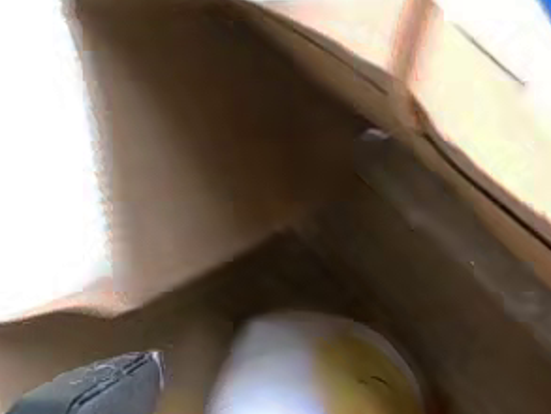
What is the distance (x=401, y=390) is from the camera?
0.694 feet

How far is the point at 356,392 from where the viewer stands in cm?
20.2

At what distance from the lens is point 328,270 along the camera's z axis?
9.70 inches

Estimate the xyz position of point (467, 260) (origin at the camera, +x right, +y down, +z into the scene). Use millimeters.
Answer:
(58, 16, 220)

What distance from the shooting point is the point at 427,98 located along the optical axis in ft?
0.376

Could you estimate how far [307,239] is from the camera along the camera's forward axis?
0.249 metres

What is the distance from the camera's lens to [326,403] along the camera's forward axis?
19.5 centimetres

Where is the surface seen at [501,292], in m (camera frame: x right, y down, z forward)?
(0.068, 0.026, 0.216)

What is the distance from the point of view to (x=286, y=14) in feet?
0.422

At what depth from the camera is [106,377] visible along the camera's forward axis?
0.087m

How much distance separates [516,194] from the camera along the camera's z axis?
0.102 m
